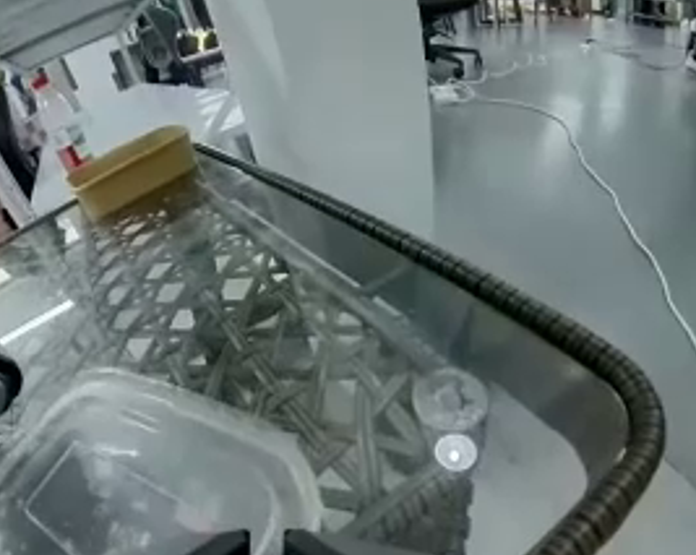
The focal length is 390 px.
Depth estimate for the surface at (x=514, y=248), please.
87.7 centimeters
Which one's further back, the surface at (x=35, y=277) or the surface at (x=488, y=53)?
the surface at (x=488, y=53)
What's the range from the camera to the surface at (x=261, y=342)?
23.4 centimeters
